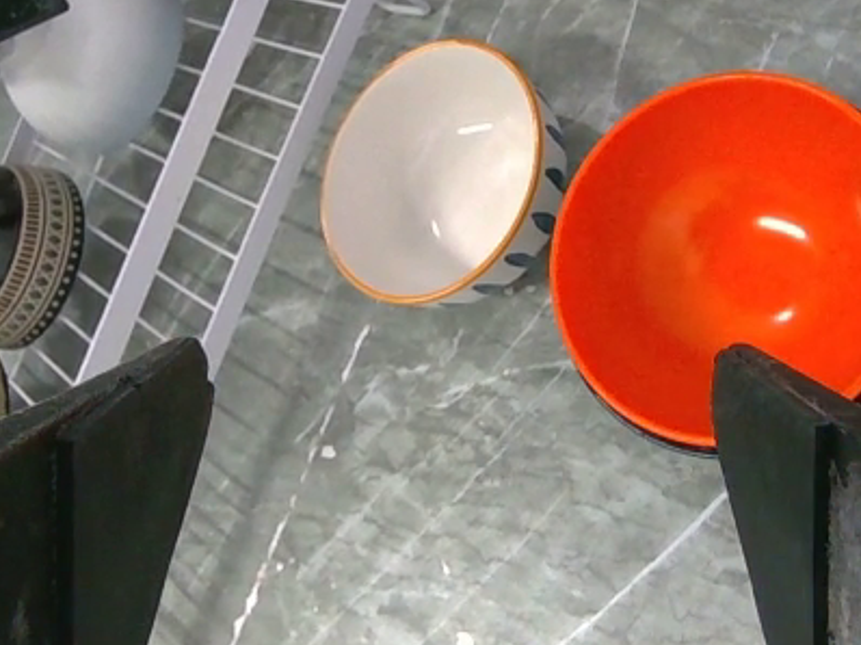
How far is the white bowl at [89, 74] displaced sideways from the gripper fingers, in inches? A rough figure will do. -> Left: 8 inches
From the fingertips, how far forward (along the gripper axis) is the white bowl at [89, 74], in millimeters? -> 250 millimeters
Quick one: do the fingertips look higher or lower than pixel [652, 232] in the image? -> Lower
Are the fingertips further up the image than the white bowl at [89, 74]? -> No
